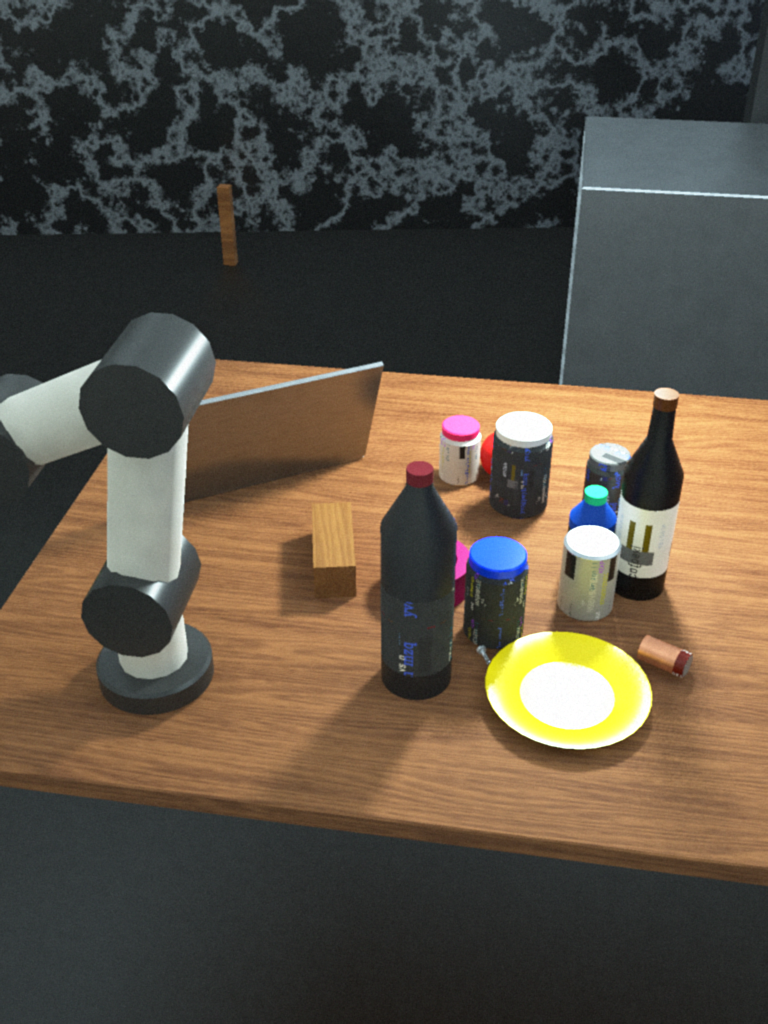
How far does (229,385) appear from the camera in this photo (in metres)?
2.02

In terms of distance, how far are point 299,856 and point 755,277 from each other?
1.70 meters

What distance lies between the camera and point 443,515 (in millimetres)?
1244

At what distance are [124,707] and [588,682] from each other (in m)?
0.57

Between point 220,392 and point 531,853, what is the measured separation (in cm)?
108.1

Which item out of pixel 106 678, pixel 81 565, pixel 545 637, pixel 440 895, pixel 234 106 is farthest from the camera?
pixel 234 106

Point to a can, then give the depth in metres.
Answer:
(588, 573), 1.437 metres

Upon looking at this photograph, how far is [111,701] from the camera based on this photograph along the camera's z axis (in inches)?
53.35

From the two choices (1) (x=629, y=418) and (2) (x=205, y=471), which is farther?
(1) (x=629, y=418)

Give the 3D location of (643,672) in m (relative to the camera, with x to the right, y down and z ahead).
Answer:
(0.322, 0.199, 1.384)

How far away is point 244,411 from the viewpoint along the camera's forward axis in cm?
159.9

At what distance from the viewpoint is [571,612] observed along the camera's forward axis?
1.48 meters

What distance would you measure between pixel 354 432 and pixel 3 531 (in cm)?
165.8

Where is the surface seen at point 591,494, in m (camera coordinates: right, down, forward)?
(0.278, -0.023, 1.493)

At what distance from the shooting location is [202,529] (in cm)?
166.1

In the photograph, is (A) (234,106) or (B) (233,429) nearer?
(B) (233,429)

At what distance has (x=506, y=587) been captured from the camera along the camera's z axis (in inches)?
54.30

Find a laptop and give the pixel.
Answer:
[280,431]

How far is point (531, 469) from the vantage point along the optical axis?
5.325 ft
